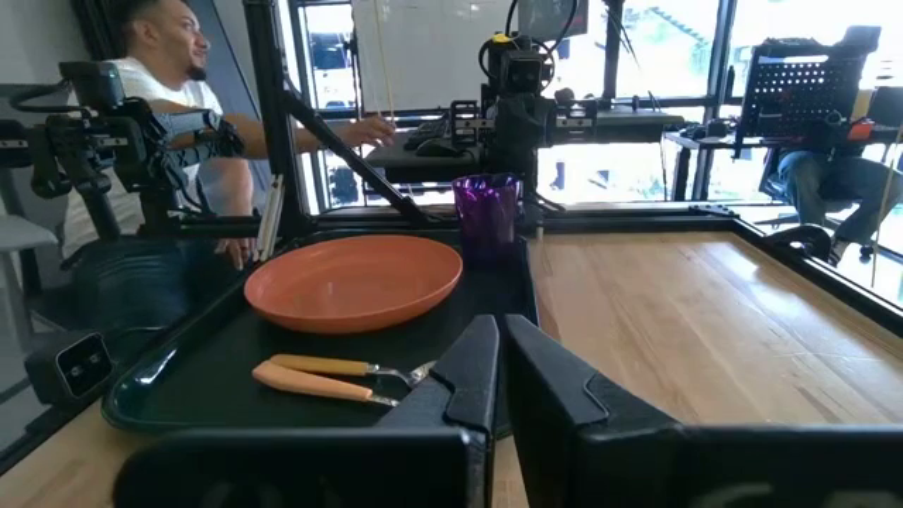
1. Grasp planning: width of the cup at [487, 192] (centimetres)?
around 7.5 cm
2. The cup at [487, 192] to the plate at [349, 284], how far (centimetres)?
around 21.4 cm
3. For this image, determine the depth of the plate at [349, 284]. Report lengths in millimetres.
around 586 mm
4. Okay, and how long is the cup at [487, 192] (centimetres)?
around 13.3 cm
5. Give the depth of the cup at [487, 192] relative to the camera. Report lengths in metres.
around 0.608 m
